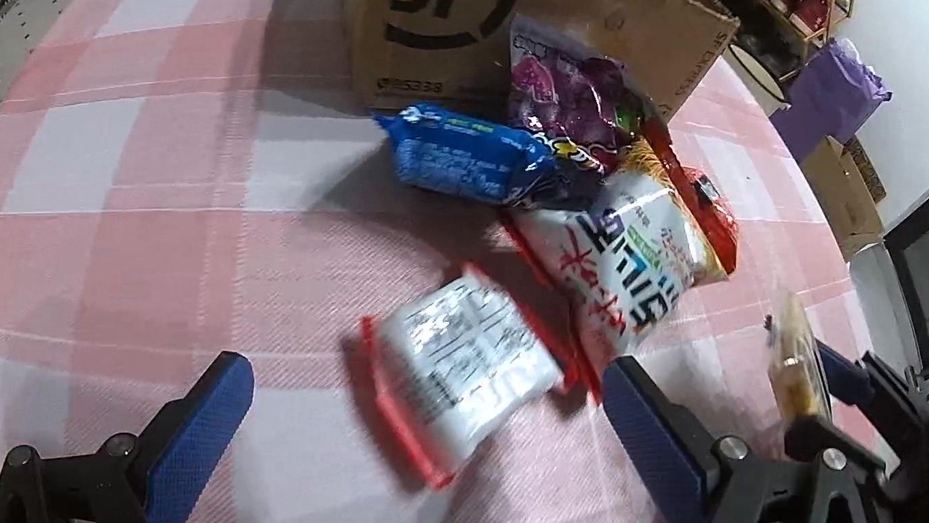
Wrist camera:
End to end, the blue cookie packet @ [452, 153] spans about 7.1 cm.
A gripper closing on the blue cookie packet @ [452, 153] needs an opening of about 3.3 cm.
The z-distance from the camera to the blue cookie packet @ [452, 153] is 16.8 cm.
